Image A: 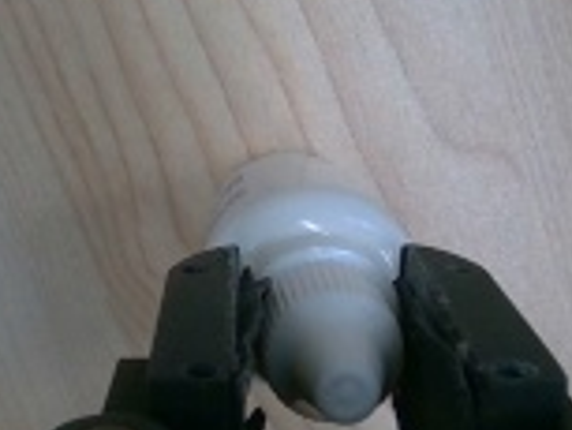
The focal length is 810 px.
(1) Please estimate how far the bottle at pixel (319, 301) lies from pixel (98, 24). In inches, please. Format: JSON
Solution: {"estimate_in": 3.2}
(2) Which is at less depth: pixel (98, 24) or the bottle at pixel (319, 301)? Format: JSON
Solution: {"estimate": "bottle at pixel (319, 301)"}
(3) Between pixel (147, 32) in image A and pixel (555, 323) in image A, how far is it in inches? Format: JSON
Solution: {"estimate_in": 4.0}
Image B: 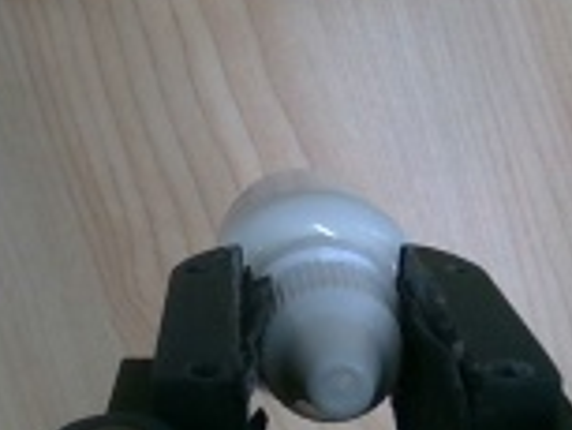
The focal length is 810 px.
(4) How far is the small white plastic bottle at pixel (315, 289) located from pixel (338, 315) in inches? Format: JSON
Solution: {"estimate_in": 0.2}
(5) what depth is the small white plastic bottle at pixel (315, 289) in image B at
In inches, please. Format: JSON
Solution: {"estimate_in": 3.9}
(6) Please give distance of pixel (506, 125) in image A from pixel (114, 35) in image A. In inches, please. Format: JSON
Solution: {"estimate_in": 3.0}
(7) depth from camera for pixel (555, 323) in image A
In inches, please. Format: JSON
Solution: {"estimate_in": 6.7}
